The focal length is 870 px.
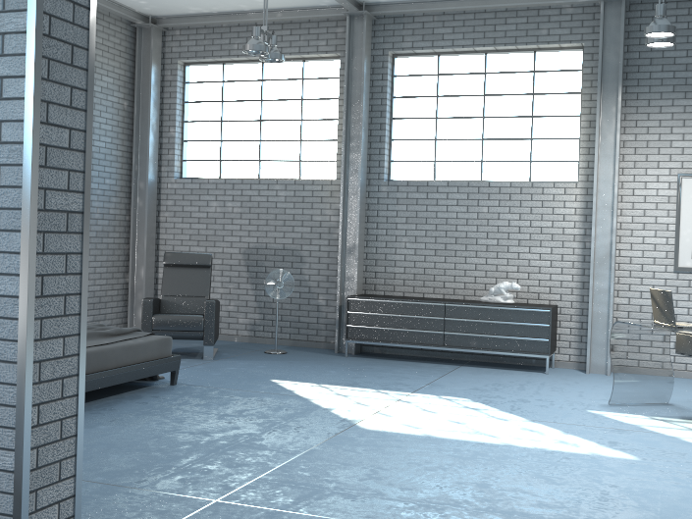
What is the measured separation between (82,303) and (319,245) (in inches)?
287

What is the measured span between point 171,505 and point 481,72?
6.98 metres

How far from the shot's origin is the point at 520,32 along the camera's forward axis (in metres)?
9.50

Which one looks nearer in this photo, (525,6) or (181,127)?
(525,6)

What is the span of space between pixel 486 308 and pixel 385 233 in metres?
1.60

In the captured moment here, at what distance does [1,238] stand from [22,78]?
0.53m

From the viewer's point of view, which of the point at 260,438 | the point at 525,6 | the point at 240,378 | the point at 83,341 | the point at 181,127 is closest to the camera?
the point at 83,341

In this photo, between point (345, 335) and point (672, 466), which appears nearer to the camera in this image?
point (672, 466)

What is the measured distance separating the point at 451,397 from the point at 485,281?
2.57m

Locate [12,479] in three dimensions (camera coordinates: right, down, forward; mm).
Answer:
(-1093, 720, 2872)

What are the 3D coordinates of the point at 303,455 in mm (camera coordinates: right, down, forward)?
(-253, 1181, 5250)

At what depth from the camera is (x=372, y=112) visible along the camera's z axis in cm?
1012

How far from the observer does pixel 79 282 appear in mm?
3091

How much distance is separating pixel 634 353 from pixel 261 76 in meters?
5.81

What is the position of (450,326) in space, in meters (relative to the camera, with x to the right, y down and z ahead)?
(1.11, 0.71, 9.28)

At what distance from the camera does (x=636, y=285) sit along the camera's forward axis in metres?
9.11

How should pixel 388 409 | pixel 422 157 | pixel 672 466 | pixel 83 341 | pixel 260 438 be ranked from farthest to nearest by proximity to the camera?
pixel 422 157
pixel 388 409
pixel 260 438
pixel 672 466
pixel 83 341

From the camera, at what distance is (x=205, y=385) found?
24.9ft

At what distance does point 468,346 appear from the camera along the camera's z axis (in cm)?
921

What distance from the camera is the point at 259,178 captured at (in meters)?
10.8

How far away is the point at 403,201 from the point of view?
999 cm

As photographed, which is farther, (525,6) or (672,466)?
(525,6)

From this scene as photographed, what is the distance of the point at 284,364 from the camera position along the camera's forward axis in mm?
8975
